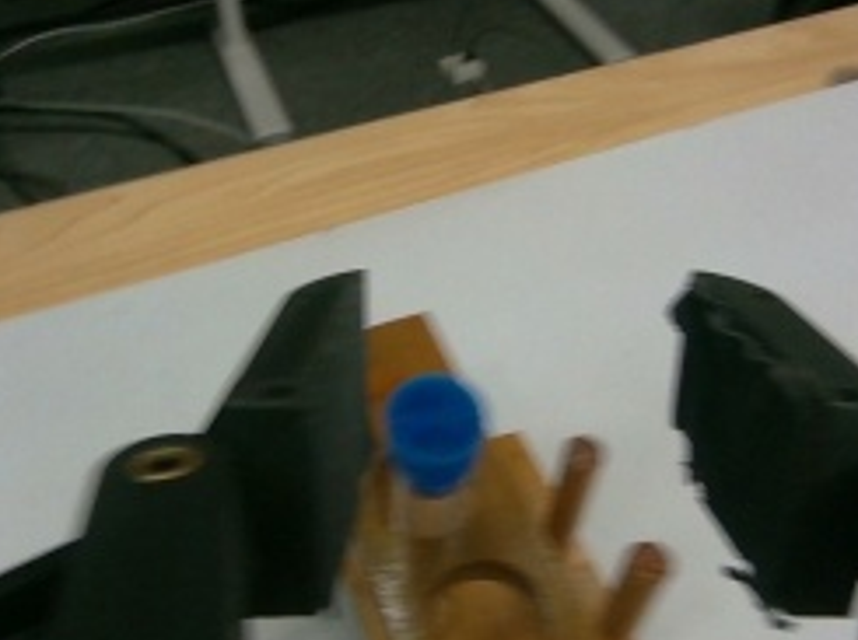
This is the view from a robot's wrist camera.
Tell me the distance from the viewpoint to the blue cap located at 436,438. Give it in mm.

about 124 millimetres

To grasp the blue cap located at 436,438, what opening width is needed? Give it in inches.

about 0.6 inches

